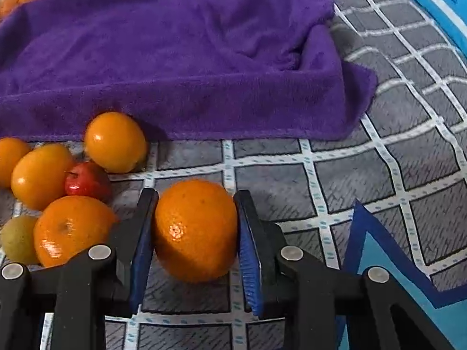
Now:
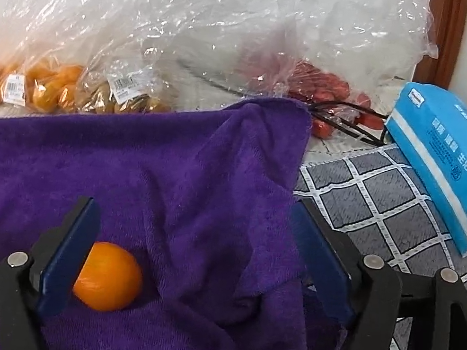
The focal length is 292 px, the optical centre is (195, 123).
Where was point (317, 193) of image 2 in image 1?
[341, 13]
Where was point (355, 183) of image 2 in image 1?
[372, 9]
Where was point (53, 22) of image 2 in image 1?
out of view
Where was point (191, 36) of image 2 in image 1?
out of view
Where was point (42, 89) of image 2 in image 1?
out of view
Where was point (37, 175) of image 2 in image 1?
[110, 19]
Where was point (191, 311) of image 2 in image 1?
[247, 61]
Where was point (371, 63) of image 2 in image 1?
out of view
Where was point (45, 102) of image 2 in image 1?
out of view
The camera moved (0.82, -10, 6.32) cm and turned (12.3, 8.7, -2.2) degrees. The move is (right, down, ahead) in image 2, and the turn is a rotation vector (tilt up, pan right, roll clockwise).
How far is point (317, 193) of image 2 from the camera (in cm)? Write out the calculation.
Match in image 1: (341, 13)
Lens distortion: too large to triangulate
Depth by eye ≈ 21.1 cm
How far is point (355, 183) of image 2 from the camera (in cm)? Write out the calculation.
Match in image 1: (372, 9)
Lens distortion: too large to triangulate
Depth by eye ≈ 20.9 cm
